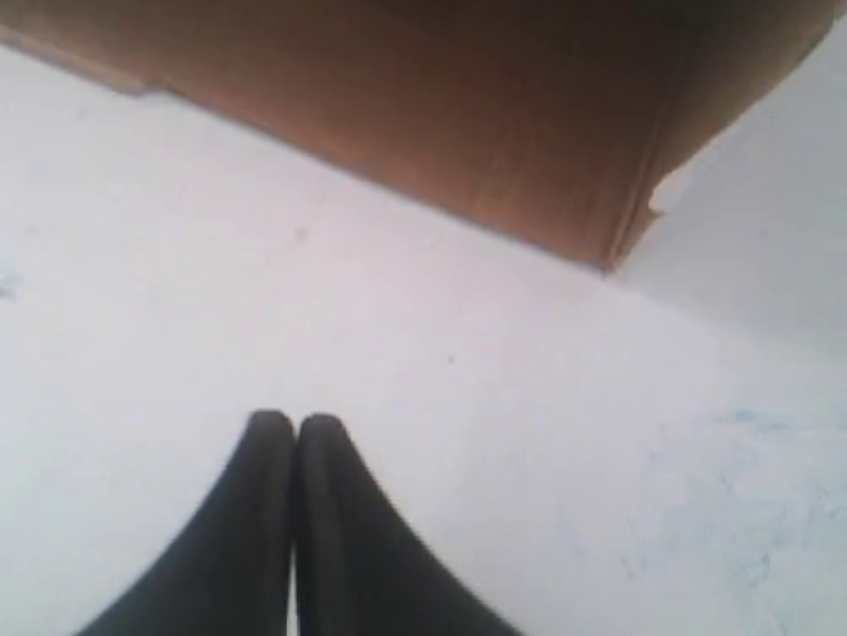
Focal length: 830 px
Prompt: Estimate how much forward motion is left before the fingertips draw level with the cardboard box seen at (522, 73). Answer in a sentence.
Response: Counting only the direction the gripper points, the cardboard box seen at (522, 73) is ahead of the jaw tips by 11.1 cm.

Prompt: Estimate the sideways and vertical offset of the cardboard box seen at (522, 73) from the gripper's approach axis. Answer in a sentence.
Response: The sideways and vertical offset from the gripper's axis to the cardboard box seen at (522, 73) is 5.5 cm to the right and 4.5 cm up.

